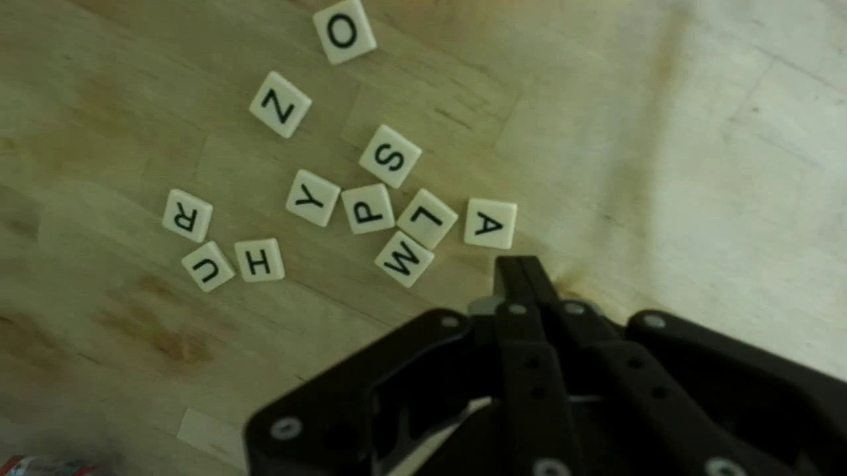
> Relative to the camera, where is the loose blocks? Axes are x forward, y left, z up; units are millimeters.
(197, 24, 13)
